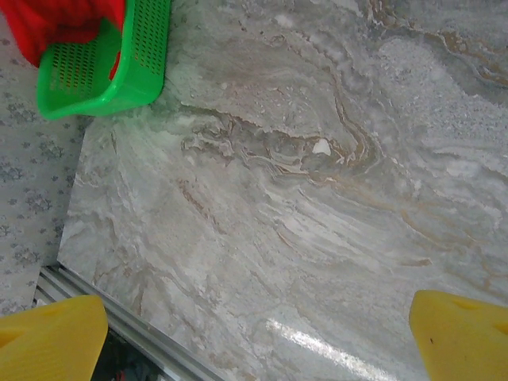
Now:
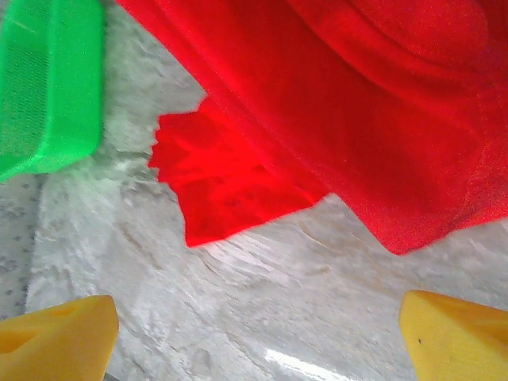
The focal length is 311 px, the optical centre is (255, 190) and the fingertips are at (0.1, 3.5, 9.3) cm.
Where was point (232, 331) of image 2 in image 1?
[303, 307]
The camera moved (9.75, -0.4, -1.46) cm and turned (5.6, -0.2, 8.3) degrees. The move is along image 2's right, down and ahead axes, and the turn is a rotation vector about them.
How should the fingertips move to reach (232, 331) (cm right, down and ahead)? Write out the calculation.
In image 1: (303, 307)
Lens distortion: small
Without the rotation = (303, 307) rotated by (-5.6, 0.2, -8.3) degrees = (325, 334)
Shift in x = 325 − 232 = 93 px
Pixels from centre = 325 − 255 = 70 px
Depth = (focal length × move right − pixels from centre × move ahead) ÷ shift = (311 × 9.75 − 70 × (-1.46)) ÷ 93 = (3032.25 − (-102.2)) ÷ 93 = 3134.45 ÷ 93 = 33.7 cm
Right of the camera = (x − centre x) × depth ÷ focal length = (232 − 255) × 33.7 ÷ 311 = -2.5 cm
Down from the camera = (y − centre y) × depth ÷ focal length = (331 − 190) × 33.7 ÷ 311 = 15.3 cm
From the fingertips = (right, down, depth) − fingertips = (-2.5, 15.3, 33.7) − (0.1, 3.5, 9.3) = (-2.6, 11.8, 24.4) cm
If I closed now, would that point be between the fingertips? no
